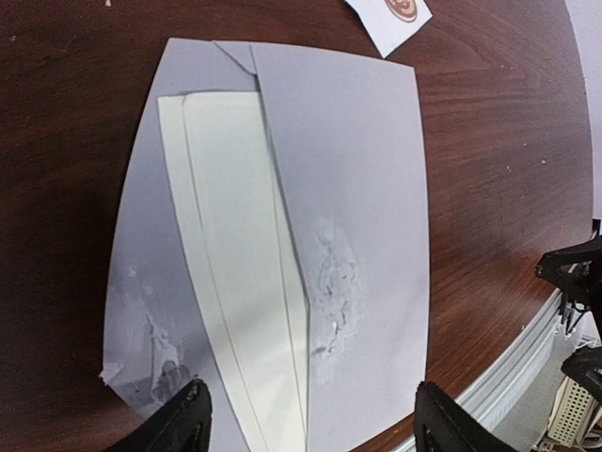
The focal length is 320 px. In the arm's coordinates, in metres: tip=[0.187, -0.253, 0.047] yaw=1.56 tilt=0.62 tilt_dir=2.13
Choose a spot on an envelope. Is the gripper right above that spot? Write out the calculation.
Envelope: at (341, 112)
Spot straight below the gripper: (264, 352)
Error right in the picture ≈ 0.037 m
Error up in the picture ≈ 0.103 m
Picture right, in the arm's axes = (cos(yaw), sin(yaw)) = (cos(1.56), sin(1.56)) = (0.011, 1.000)
Picture up, in the arm's axes = (-sin(yaw), cos(yaw)) = (-1.000, 0.011)
Move = error right × picture right + error up × picture up = 0.037 × (0.011, 1.000) + 0.103 × (-1.000, 0.011) = (-0.103, 0.038) m
New position = tip + move = (0.187, -0.253) + (-0.103, 0.038) = (0.084, -0.215) m
Distance to move = √((-0.103)² + 0.038²) = 0.110 m
Lined up (within 0.02 m)? 0.110 ≥ 0.02, so no
